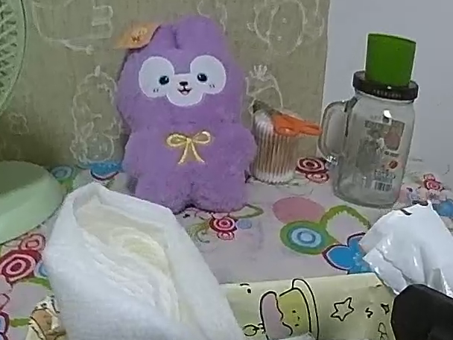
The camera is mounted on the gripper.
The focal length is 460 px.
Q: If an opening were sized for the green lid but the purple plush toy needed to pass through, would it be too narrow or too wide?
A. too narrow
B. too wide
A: A
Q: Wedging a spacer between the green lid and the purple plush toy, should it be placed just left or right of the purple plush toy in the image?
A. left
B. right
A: B
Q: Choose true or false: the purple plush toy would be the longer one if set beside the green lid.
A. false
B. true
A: B
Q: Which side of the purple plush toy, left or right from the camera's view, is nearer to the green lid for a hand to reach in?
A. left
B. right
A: B
